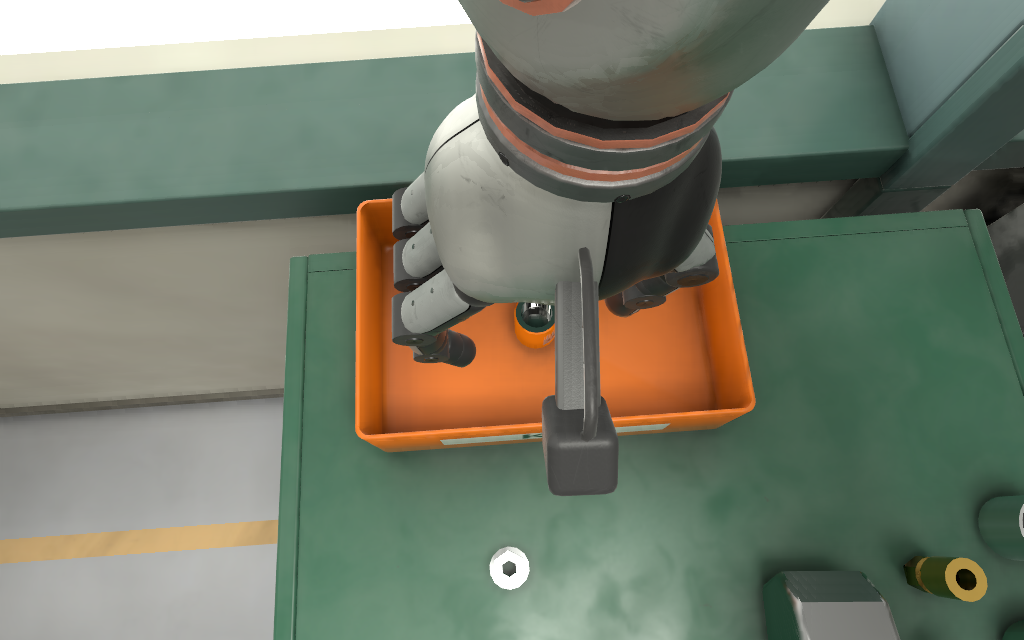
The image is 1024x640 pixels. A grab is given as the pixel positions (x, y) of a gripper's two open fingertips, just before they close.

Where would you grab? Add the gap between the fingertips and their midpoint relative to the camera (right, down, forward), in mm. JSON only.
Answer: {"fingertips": [[930, 538], [936, 615]], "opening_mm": 45, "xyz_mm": [264, 161, 396]}

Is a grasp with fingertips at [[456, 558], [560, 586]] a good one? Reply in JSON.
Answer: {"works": true}

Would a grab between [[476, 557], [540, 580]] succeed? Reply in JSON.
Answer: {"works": true}

